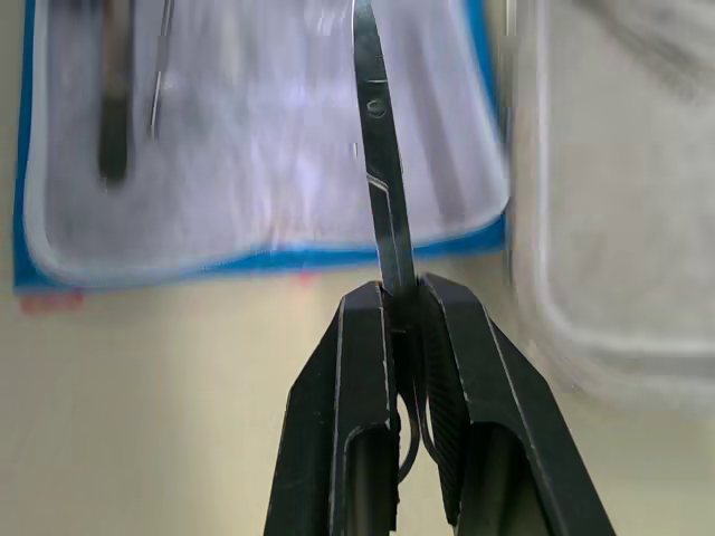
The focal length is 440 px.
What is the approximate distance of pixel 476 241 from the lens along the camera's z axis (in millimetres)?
177

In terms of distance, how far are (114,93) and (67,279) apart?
72mm

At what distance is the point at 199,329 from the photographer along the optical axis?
165 mm

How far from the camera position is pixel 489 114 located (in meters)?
0.186

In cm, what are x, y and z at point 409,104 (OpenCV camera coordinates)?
(2.1, -6.5, 18.1)

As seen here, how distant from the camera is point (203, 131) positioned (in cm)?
17.0

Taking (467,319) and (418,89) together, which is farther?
(418,89)

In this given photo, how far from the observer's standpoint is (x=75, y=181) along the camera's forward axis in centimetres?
16.1

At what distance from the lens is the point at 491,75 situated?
18.7cm

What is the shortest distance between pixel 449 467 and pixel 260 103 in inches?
6.06

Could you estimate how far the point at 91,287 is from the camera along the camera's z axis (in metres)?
0.161

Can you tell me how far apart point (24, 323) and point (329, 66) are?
0.150 metres

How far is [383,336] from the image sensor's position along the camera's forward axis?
71mm

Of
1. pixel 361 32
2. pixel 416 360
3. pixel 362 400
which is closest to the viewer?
pixel 362 400

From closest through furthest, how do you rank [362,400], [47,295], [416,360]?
[362,400], [416,360], [47,295]

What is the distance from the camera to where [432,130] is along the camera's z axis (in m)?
0.180

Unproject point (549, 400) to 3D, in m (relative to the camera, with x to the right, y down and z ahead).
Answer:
(0.027, 0.020, 0.062)

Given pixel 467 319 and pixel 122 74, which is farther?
pixel 122 74

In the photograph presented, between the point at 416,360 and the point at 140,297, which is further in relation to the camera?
the point at 140,297

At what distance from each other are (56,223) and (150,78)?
6.5 cm

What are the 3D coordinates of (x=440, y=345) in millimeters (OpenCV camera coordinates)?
(14, 14, 72)

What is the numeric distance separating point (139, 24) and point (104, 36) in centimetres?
1.4

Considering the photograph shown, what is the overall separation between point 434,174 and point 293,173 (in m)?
0.056
